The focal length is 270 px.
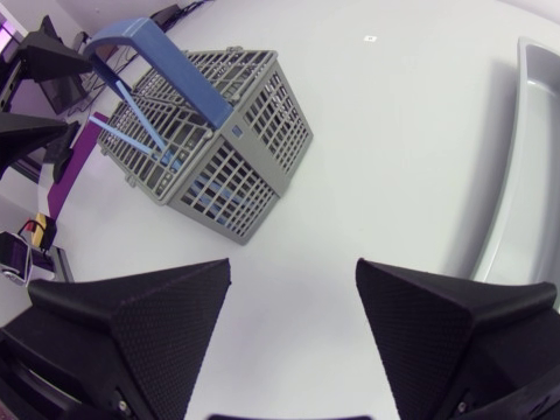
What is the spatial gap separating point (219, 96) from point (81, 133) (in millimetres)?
856

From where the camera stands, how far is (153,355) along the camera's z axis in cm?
5.3

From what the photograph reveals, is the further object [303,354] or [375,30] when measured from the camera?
[375,30]

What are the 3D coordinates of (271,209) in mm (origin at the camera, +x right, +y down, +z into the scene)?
(-9, -1, 271)

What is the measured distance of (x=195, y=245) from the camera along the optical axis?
29.6cm

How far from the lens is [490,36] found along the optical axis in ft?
0.772

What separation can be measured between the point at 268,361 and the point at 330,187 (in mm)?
176

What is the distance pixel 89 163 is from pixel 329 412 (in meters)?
0.713

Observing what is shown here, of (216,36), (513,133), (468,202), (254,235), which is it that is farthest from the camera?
(216,36)

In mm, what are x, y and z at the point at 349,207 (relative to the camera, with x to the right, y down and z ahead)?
(64, -2, 240)

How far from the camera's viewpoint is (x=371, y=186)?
9.38 inches

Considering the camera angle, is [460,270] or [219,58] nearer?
[460,270]

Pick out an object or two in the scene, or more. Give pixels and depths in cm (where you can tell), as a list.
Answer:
- drawer organizer (540,175)
- table (401,139): 24.2 cm

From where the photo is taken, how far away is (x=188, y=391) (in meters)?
0.069

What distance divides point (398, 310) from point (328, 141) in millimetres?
230

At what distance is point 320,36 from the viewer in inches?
14.34

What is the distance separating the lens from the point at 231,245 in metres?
0.277

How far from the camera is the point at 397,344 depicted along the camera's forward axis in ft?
0.241
